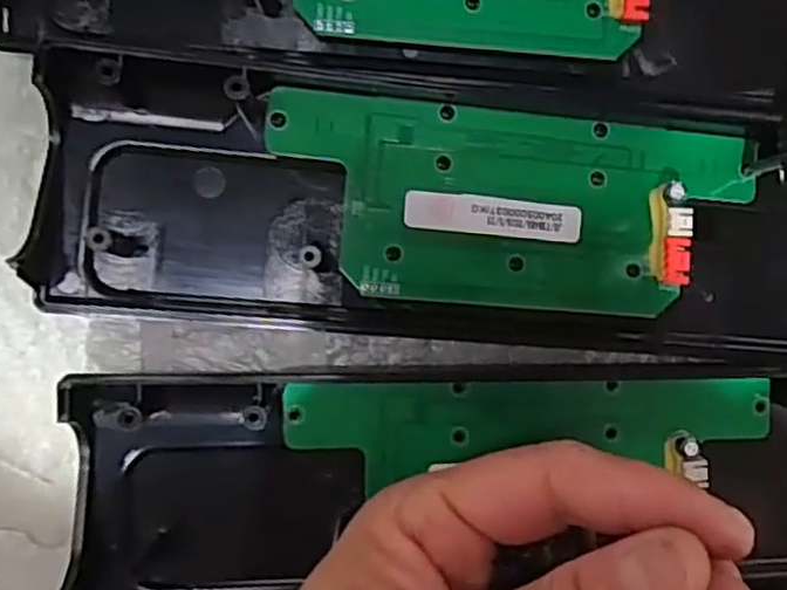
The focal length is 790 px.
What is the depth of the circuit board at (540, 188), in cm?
22.1
